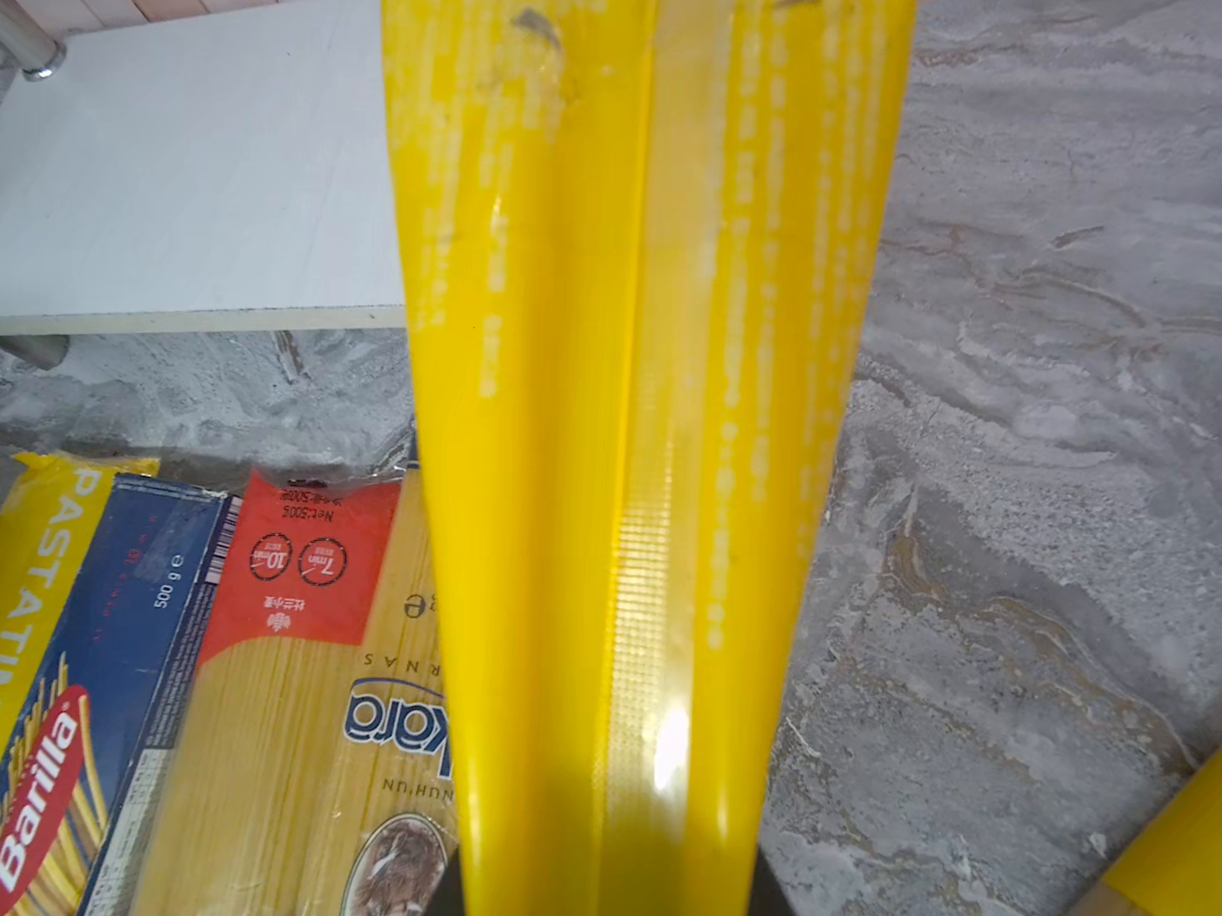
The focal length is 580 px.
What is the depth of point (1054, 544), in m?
0.237
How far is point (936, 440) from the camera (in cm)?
25.8
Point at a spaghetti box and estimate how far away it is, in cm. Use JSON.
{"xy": [47, 875], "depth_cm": 23.1}
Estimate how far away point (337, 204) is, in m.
0.281
